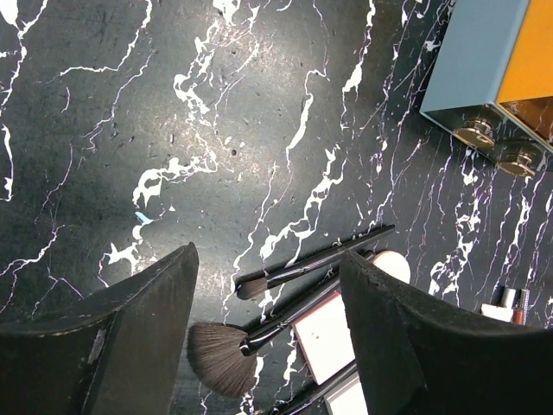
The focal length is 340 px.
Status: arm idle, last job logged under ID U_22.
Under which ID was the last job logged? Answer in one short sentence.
The last job was logged under ID U_22.
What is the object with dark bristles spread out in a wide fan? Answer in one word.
Brush
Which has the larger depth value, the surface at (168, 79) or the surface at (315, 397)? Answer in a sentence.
I'd go with the surface at (315, 397).
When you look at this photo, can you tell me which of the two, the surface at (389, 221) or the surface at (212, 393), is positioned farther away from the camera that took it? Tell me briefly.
Looks like the surface at (389, 221).
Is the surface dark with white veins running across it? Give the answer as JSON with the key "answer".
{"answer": "yes"}
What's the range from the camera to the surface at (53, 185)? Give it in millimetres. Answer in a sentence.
I'd estimate 209mm.
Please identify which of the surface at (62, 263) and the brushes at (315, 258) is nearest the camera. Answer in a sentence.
The surface at (62, 263) is closest.
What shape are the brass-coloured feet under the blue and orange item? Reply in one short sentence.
They are round.
